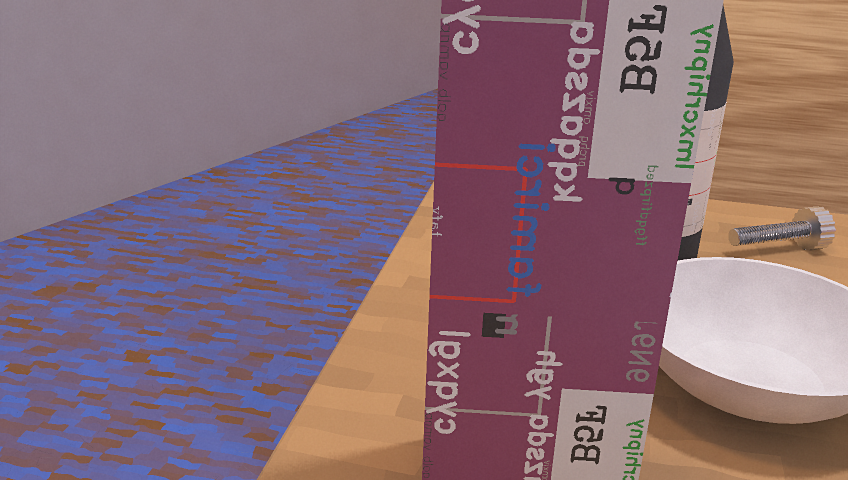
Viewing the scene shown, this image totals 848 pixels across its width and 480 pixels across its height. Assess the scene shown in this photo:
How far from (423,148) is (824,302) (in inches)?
116.04

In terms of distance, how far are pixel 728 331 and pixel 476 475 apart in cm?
22.3

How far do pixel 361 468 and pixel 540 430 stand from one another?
0.106 m

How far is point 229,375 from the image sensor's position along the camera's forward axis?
1967mm

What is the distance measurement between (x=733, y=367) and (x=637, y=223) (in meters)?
0.218

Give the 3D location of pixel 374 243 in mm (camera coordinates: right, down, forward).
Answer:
(-147, 10, 2605)

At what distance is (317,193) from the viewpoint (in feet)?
9.634

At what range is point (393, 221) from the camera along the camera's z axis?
275.2 centimetres

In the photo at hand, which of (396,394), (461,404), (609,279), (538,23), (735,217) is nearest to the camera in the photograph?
(538,23)

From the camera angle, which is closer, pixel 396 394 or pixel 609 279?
pixel 609 279

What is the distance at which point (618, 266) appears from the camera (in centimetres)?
27.0

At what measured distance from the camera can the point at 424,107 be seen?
386.0cm

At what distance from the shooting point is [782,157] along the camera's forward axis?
0.797 metres

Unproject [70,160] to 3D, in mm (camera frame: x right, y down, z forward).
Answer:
(-1069, -240, 2643)

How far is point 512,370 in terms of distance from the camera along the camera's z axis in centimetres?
28.9

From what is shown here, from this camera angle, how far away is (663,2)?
0.773 ft

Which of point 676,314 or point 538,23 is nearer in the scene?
point 538,23
